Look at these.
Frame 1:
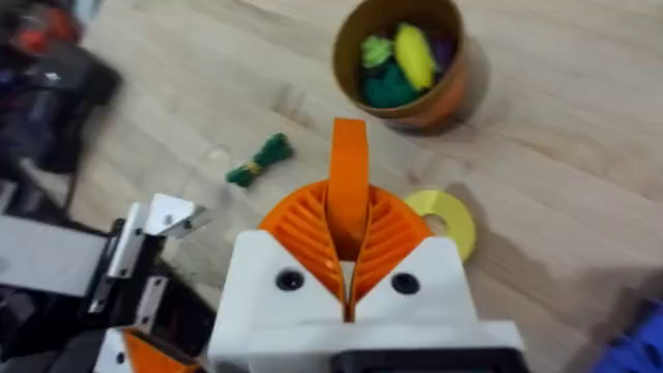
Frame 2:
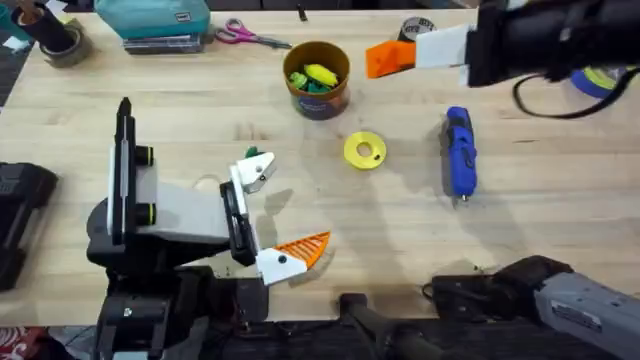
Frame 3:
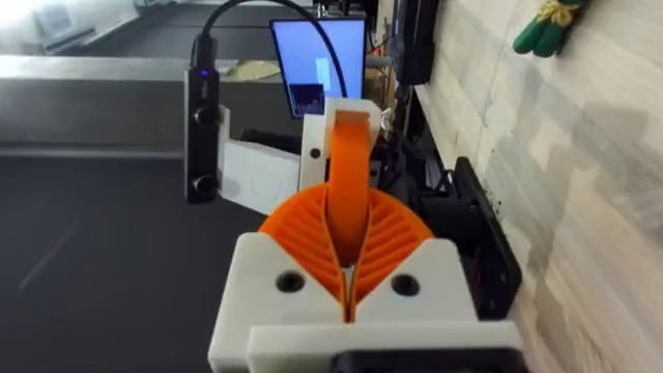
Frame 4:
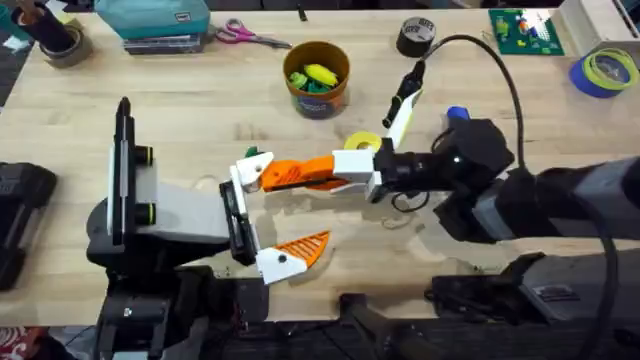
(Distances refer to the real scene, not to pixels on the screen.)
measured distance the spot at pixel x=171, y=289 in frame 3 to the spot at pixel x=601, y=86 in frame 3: 291.2 cm.
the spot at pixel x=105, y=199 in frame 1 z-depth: 67.1 cm.
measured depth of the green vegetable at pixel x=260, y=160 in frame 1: 51.8 cm.
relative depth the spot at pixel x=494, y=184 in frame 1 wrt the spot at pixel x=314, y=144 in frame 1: -10.5 cm.
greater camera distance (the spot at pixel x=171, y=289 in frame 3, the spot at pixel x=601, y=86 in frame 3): The spot at pixel x=171, y=289 in frame 3.
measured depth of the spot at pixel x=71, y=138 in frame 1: 71.5 cm.
